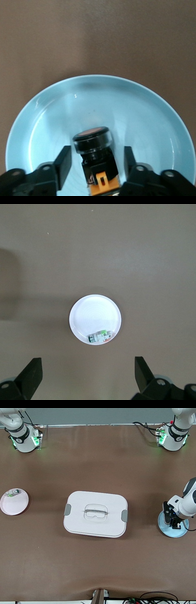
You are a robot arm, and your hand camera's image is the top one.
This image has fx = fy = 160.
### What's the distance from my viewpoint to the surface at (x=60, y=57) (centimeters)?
Approx. 16.3cm.

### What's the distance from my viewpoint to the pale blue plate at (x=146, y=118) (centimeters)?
Approx. 15.5cm.

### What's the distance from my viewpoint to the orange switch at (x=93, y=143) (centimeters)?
Approx. 14.1cm.

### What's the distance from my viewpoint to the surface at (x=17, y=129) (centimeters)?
Approx. 16.3cm.

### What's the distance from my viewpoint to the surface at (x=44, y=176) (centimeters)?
Approx. 10.5cm.

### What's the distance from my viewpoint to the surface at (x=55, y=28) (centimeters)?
Approx. 16.0cm.

